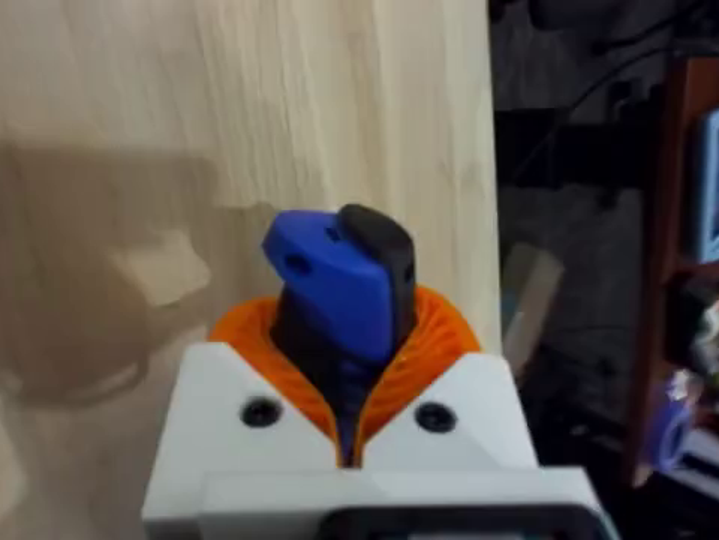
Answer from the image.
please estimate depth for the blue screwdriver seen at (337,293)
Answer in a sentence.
Relative to the camera, the blue screwdriver seen at (337,293) sits at a depth of 16.0 centimetres.
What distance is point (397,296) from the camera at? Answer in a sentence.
Point (397,296) sits 16.4 centimetres from the camera.
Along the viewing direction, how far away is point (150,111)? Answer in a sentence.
Point (150,111) has a depth from the camera of 20.0 centimetres.
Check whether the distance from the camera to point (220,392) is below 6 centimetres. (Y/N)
N
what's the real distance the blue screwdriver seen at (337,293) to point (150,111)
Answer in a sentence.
The straight-line distance between the blue screwdriver seen at (337,293) and point (150,111) is 10.5 centimetres.
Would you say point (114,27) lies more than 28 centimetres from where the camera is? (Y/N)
N
